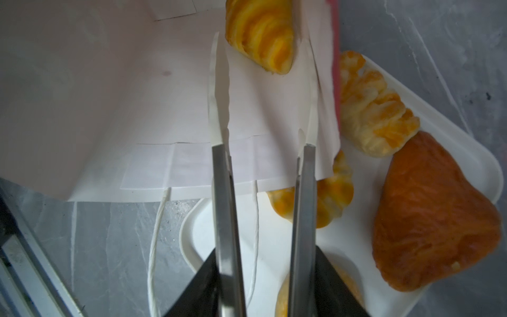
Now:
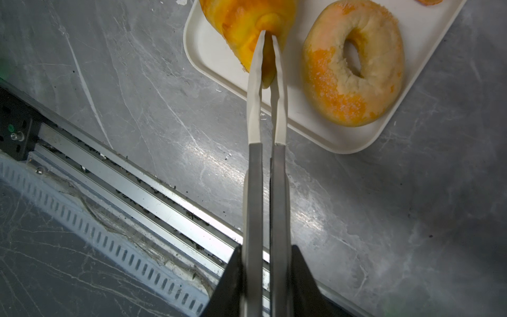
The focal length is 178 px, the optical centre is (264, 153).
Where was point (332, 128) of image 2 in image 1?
out of view
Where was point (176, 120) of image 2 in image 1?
[150, 287]
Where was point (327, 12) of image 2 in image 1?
hidden
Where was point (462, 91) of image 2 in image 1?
out of view
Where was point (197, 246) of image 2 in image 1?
out of view
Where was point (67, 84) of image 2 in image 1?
[59, 207]
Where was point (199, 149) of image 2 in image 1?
out of view
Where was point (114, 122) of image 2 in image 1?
[87, 264]
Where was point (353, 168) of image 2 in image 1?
out of view
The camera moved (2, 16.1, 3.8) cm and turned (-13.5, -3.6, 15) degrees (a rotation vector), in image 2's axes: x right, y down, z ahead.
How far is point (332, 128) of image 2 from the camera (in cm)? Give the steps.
In image 1: out of view, so can't triangulate
Depth by eye: about 18.2 cm
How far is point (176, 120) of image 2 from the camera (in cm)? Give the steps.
In image 1: (150, 287)
Lens distortion: small, but non-square pixels can throw off triangulation
Depth by eye: about 21.3 cm
